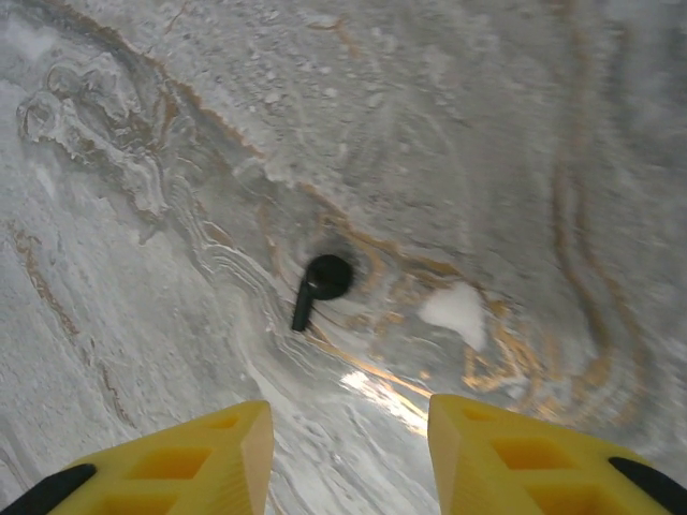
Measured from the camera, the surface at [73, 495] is 5.7 cm away.
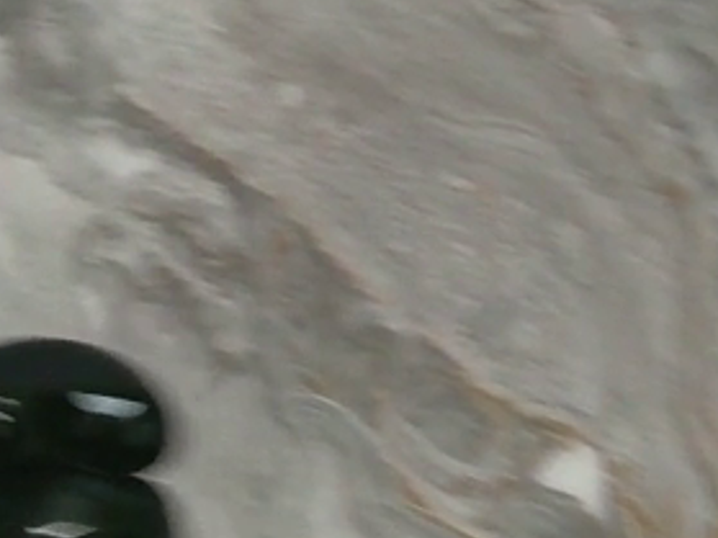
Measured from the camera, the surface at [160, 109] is 41.7 cm away.
